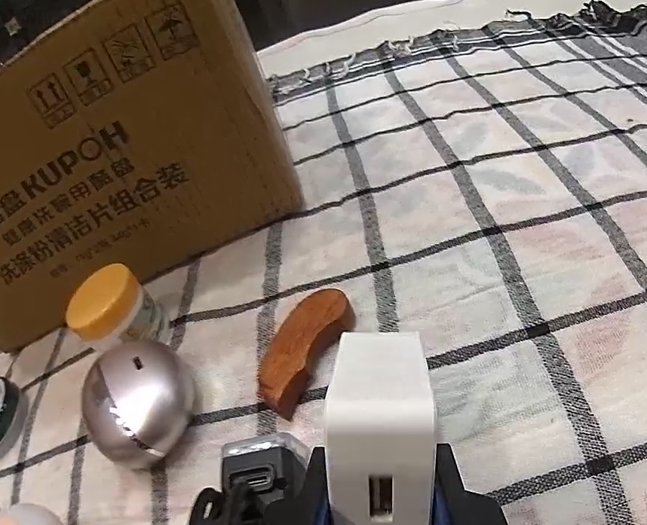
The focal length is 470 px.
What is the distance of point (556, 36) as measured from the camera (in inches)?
14.34

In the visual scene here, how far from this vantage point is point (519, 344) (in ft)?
0.51

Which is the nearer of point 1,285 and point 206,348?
point 206,348

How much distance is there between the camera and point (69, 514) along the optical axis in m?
0.17

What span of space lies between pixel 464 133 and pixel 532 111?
5.1cm

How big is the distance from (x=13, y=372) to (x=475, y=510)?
0.30m

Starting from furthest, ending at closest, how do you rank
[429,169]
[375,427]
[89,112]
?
[429,169]
[89,112]
[375,427]

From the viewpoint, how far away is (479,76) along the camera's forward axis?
1.069 ft

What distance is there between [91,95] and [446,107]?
221mm

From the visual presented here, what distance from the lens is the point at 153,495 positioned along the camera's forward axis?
0.523 feet

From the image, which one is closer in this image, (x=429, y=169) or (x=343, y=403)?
(x=343, y=403)

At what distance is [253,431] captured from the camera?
0.17 m

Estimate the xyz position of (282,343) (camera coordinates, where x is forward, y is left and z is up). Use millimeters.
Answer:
(178, 16, -31)

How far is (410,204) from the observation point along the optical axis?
231mm

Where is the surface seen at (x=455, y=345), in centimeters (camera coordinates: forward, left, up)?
(16.4, -4.8, -3.0)

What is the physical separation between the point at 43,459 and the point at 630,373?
0.27m

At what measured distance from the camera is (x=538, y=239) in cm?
18.7

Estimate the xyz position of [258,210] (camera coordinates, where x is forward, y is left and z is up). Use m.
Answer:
(0.247, 0.035, 0.028)

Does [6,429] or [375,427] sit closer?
[375,427]

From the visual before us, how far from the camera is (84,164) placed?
0.21 meters

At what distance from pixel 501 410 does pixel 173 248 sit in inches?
7.45

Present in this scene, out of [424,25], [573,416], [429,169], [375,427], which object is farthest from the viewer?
[424,25]
